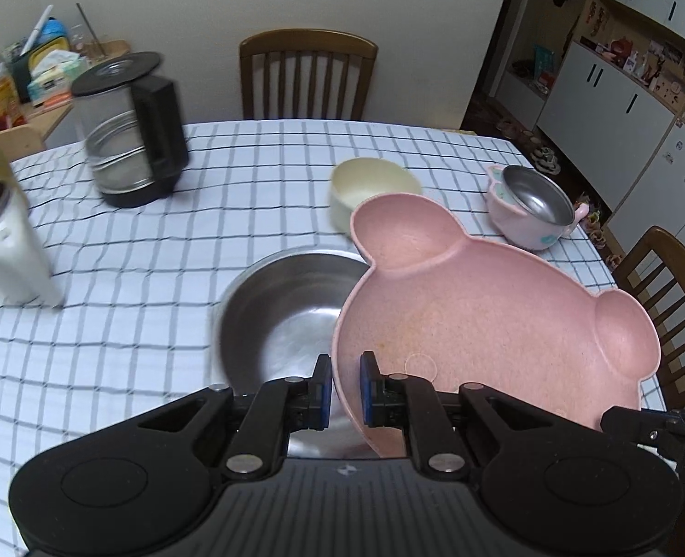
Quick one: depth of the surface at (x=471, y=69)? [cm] Approx. 109.2 cm.
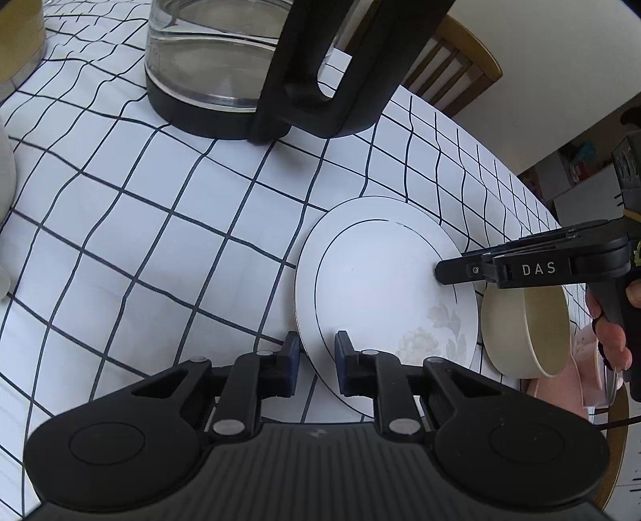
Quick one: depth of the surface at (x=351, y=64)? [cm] Approx. 10.3 cm.
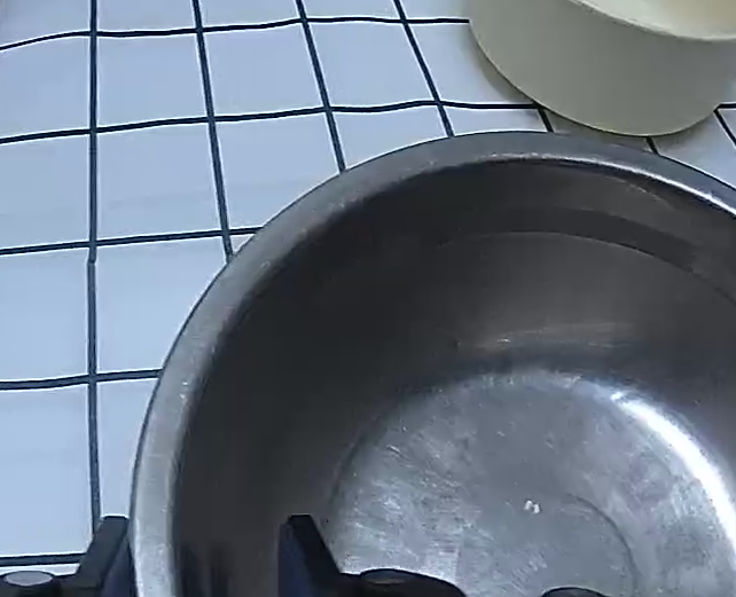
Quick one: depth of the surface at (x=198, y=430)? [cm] Approx. 15.5 cm.
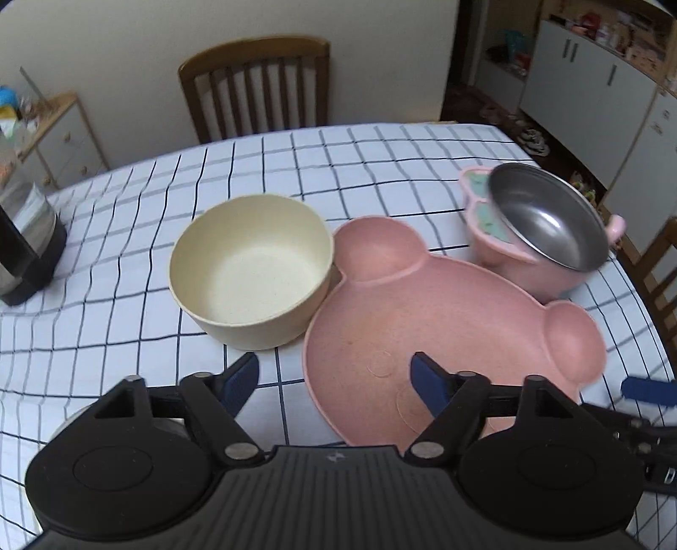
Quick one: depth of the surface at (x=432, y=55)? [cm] Approx. 85.3 cm.
